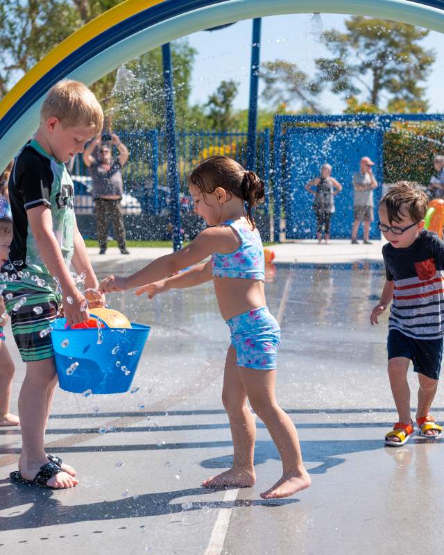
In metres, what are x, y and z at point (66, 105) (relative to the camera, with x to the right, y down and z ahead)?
(-0.65, -0.72, 3.32)

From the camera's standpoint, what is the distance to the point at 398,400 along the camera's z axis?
4.03m

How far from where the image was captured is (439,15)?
4.14m

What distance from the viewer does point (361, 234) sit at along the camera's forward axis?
17.5 metres

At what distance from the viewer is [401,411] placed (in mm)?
4012

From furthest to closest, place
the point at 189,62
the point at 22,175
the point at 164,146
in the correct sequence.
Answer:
1. the point at 189,62
2. the point at 164,146
3. the point at 22,175

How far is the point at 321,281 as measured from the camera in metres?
10.9

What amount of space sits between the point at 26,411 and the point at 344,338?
3862 millimetres

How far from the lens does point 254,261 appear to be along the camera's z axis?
3.28 meters

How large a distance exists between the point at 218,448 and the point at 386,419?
3.47ft

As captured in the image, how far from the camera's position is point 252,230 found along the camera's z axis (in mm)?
3354

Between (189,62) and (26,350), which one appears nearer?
(26,350)

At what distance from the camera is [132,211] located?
63.4 ft

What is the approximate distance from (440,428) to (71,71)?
2686 mm

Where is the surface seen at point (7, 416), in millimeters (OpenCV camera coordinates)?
(-1171, 758, 4309)

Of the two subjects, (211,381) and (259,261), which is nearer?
(259,261)

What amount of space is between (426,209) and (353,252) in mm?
10672

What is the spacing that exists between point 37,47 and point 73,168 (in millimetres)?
11055

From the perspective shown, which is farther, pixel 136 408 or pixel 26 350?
pixel 136 408

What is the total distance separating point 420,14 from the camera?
416cm

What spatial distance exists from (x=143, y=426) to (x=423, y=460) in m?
1.48

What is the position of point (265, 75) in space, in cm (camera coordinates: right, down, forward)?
(87, -407, 1595)

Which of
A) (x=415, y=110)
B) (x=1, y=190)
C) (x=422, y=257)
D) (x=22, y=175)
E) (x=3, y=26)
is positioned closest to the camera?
(x=22, y=175)
